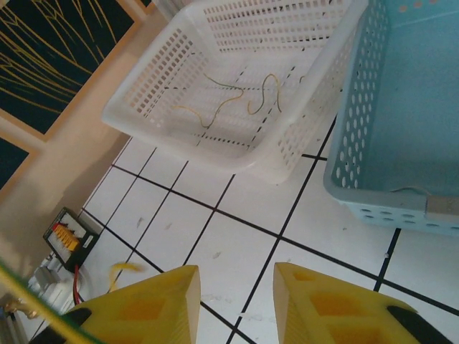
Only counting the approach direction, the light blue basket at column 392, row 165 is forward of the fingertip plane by 17.6 centimeters.
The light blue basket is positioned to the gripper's right.
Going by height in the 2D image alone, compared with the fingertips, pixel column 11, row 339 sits lower.
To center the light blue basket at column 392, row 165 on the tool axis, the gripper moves 15.3 centimeters to the right and 3.9 centimeters down.
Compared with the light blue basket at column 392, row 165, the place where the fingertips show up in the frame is lower.
